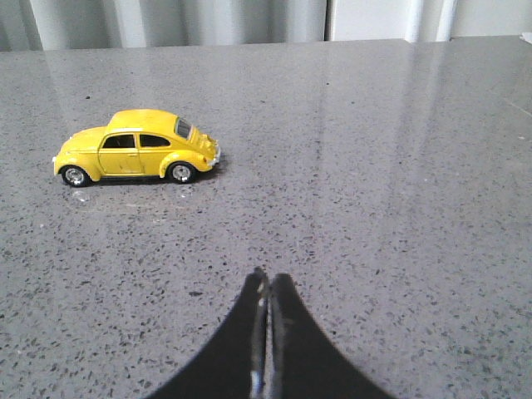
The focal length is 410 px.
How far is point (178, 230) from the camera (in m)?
0.24
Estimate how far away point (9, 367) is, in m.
0.16
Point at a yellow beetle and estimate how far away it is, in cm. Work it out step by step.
Pixel: (143, 141)
Opposite edges: (60, 149), (217, 144)
Size in pixels = sqrt((217 - 60)^2 + (149 - 144)^2) = 157 px
Real size ≈ 10.5 cm
Depth = focal length * real size / size in pixels = 410 * 10.5 / 157 = 27.4 cm
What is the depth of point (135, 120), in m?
0.27
